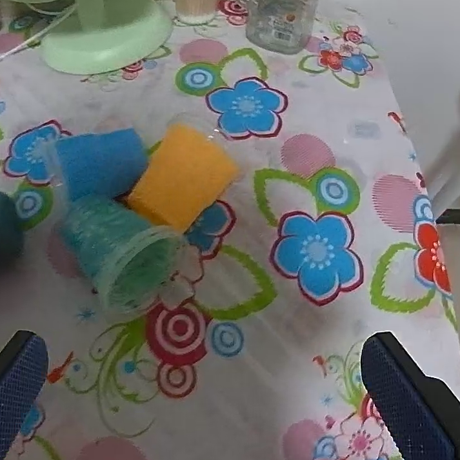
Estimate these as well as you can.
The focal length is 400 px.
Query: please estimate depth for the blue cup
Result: 30.4cm
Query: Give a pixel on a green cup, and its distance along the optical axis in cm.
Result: (123, 255), 25.0cm
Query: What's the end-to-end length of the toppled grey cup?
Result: not visible
